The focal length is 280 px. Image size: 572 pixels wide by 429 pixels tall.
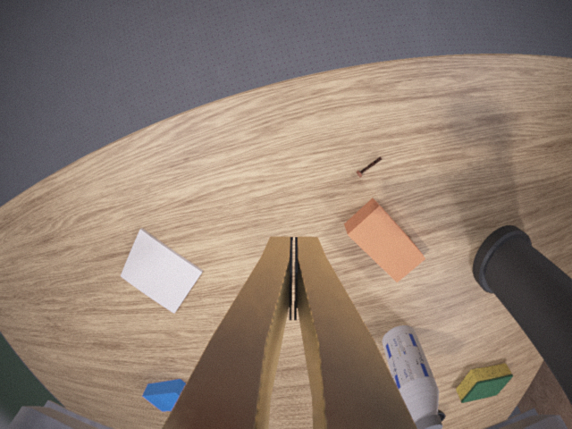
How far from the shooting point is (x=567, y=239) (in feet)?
0.875

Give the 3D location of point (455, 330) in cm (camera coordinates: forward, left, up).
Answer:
(32.8, -24.4, -16.7)

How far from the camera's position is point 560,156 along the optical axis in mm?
227

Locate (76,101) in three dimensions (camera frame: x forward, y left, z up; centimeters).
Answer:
(109.6, 110.3, 59.5)

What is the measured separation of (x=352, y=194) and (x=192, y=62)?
1103 mm

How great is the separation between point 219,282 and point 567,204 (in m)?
0.482

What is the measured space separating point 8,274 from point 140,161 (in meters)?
0.451

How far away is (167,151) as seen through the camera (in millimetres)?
256

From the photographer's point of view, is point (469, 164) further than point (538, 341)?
Yes

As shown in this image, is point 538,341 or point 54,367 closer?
point 538,341

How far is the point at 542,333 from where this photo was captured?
156 millimetres

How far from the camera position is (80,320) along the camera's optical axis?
36.6cm

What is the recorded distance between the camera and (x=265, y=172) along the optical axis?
260 mm

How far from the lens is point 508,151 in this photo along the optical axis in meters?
0.234

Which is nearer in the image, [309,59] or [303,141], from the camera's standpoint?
[303,141]

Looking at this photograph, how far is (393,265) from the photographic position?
26.3cm

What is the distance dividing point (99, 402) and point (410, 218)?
0.812 m
